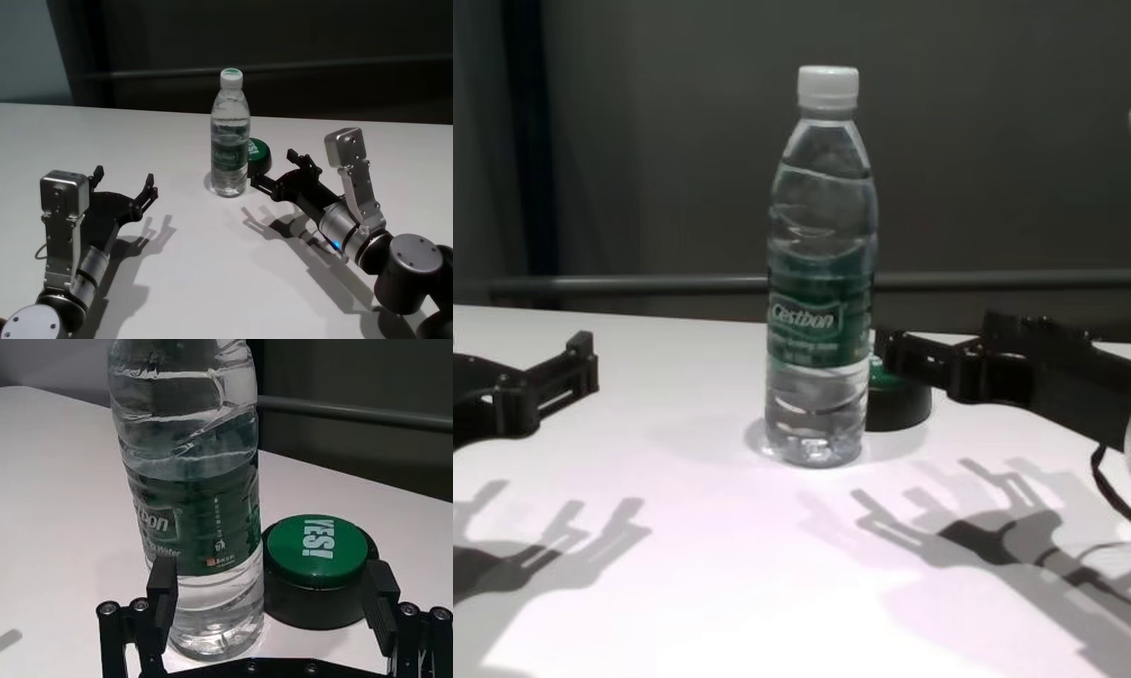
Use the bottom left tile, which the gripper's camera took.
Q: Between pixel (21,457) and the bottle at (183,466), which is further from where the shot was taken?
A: Pixel (21,457) is deeper.
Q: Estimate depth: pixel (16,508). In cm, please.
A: Roughly 40.3 cm.
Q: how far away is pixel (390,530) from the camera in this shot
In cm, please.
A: It's 34.1 cm away.
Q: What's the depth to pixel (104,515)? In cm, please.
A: Close to 38.3 cm.
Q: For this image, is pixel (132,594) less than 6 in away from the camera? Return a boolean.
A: false
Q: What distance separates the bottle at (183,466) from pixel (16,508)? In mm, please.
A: About 282 mm, straight-line.
